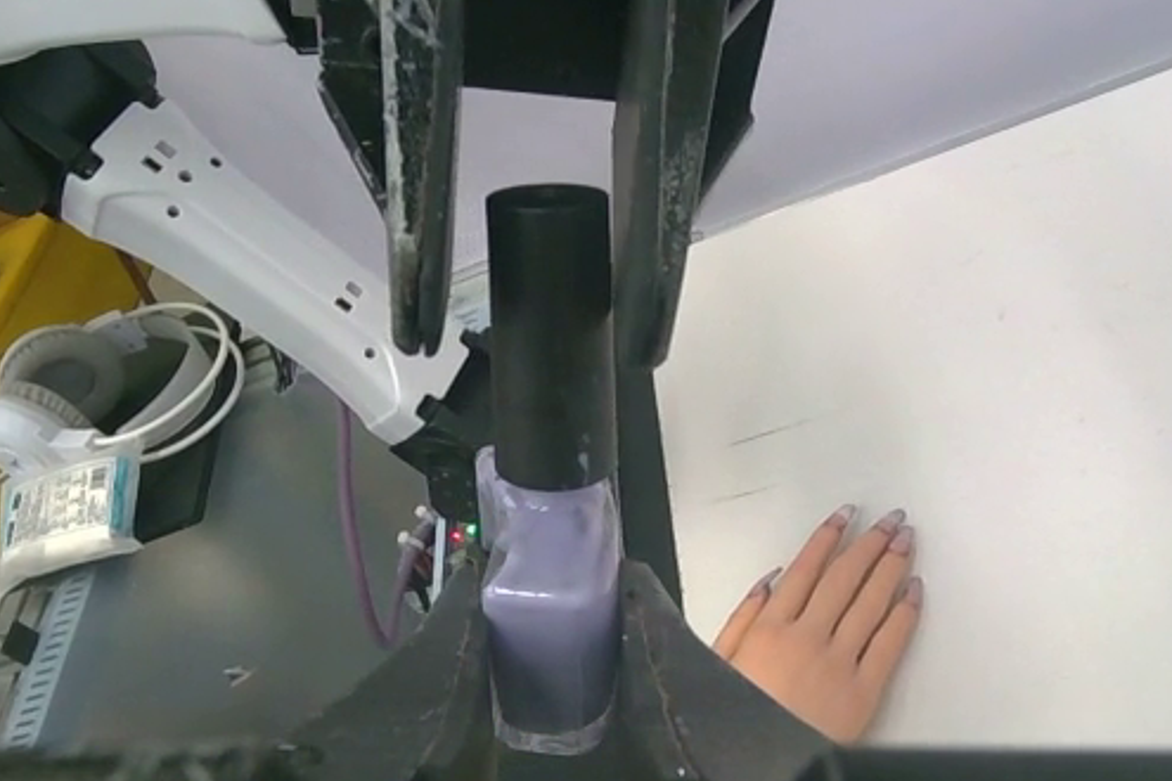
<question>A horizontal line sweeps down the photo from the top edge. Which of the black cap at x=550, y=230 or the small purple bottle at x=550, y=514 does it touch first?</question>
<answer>the black cap</answer>
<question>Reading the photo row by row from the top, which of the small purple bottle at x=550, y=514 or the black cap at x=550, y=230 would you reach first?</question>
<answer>the black cap</answer>
